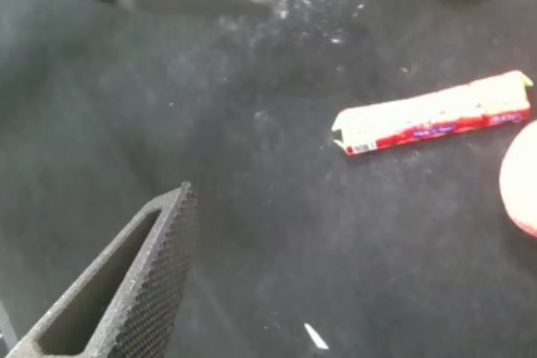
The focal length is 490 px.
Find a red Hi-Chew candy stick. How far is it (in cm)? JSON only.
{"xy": [484, 103], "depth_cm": 32.3}
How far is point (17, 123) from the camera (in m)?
0.450
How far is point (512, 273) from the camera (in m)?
0.304
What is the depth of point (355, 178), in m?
0.351
